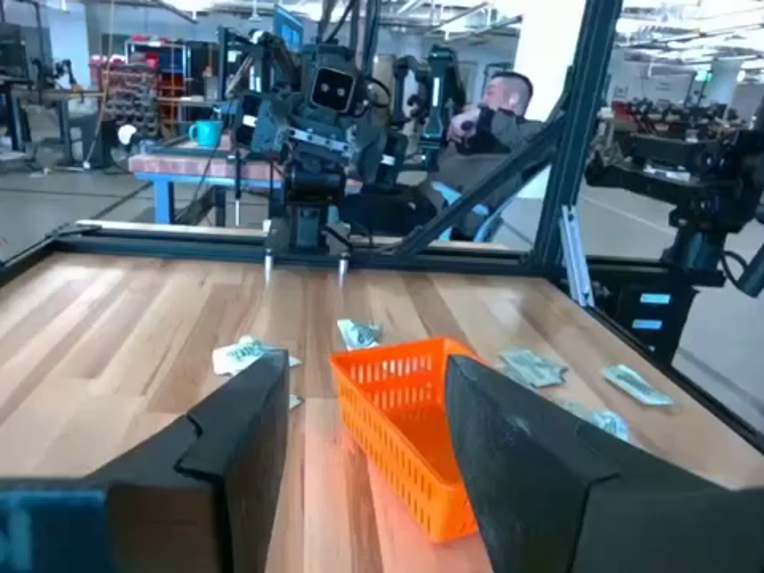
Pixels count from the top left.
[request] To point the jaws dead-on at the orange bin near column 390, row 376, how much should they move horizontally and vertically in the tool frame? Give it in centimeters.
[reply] It's 4.0 centimeters right and 15.3 centimeters down.
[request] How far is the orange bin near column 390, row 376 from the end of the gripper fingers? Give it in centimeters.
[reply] Distance is 31.7 centimeters.
